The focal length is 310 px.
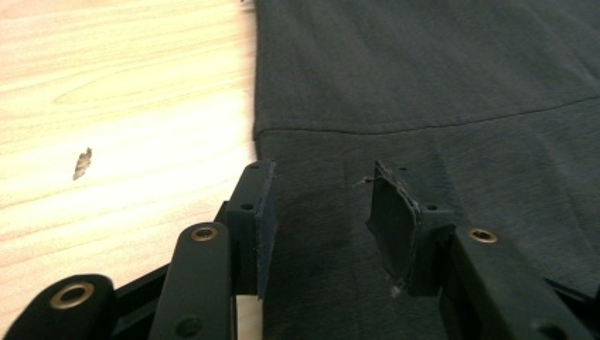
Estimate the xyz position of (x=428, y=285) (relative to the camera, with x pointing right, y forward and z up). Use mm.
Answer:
(33, 79, -30)

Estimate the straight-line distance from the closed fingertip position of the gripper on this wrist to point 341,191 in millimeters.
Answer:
22

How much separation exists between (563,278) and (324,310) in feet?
0.329

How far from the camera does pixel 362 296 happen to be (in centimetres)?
11.7

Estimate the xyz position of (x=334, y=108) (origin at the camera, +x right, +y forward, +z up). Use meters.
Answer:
(0.018, 0.163, 0.033)

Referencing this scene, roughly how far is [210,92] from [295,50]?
0.055 meters

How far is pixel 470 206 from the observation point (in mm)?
141

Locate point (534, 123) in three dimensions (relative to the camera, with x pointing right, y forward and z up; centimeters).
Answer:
(13.3, 17.4, 2.6)

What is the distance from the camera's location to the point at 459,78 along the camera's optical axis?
0.184 m

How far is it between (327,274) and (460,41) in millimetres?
175

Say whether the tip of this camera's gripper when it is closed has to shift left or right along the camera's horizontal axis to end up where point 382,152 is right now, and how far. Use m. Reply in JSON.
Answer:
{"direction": "right", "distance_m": 0.031}

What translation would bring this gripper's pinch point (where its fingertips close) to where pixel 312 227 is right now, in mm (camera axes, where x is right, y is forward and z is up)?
(-5, 9, -15)

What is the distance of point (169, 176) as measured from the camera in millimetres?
140

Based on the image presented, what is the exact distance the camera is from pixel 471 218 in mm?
131

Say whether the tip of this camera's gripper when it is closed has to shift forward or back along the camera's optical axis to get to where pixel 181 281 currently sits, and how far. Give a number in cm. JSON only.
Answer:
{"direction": "back", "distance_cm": 5.6}

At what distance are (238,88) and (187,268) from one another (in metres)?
0.124

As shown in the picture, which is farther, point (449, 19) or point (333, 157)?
point (449, 19)

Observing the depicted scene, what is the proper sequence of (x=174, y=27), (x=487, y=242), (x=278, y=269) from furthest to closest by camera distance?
(x=174, y=27) > (x=278, y=269) > (x=487, y=242)

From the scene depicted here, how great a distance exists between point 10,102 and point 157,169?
0.265 feet

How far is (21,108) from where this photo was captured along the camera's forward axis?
146mm

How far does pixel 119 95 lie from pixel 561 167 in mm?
233

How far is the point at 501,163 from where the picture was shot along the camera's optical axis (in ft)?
0.514

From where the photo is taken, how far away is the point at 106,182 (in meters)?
0.136

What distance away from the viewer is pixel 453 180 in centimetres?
15.0

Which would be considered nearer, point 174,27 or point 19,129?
point 19,129

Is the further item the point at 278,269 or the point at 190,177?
the point at 190,177

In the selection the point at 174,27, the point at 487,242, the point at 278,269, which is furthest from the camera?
the point at 174,27
